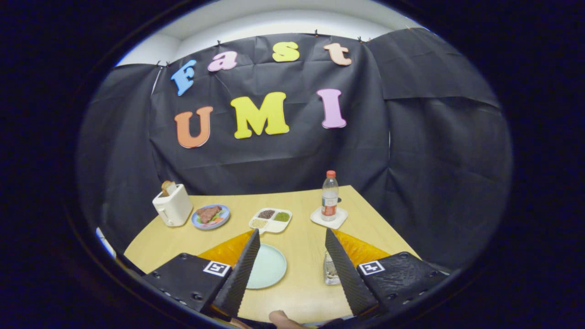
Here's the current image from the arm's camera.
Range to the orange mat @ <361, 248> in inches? 3.7 inches
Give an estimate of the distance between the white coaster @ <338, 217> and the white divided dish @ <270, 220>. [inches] 10.7 inches
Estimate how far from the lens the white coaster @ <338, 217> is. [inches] 21.4 inches
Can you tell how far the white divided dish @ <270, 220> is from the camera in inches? 21.8 inches
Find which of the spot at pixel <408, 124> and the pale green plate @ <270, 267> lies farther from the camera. the spot at pixel <408, 124>
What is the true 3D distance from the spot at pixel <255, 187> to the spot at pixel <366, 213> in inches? 27.4 inches
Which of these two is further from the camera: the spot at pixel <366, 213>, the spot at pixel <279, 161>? the spot at pixel <279, 161>
